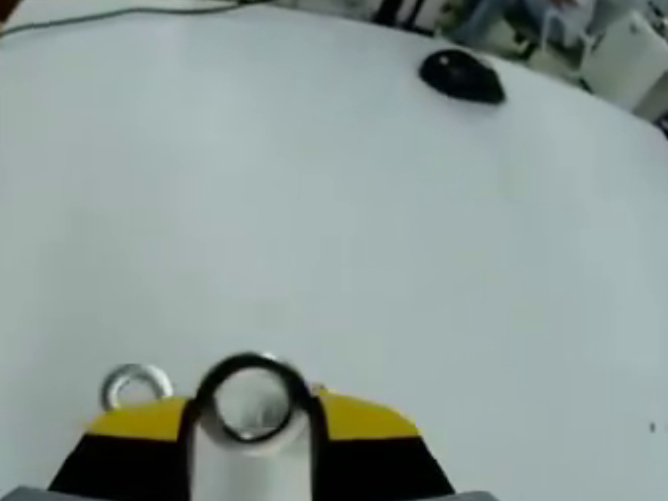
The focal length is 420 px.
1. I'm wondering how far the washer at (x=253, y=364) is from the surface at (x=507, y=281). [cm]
They're about 23.4 cm apart.
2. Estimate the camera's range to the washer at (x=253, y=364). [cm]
It's roughly 13.2 cm from the lens.
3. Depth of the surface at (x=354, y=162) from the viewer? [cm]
Depth: 30.9 cm.
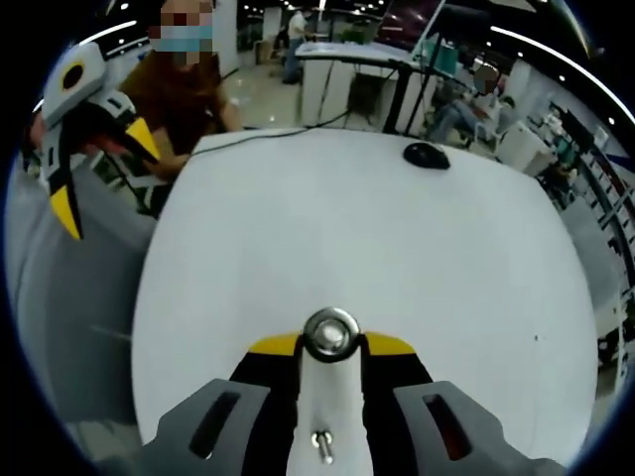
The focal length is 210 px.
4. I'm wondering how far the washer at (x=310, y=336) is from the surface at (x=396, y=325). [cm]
They're about 11.8 cm apart.
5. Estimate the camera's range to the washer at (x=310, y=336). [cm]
It's roughly 12.7 cm from the lens.
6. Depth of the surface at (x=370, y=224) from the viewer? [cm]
Depth: 27.2 cm.
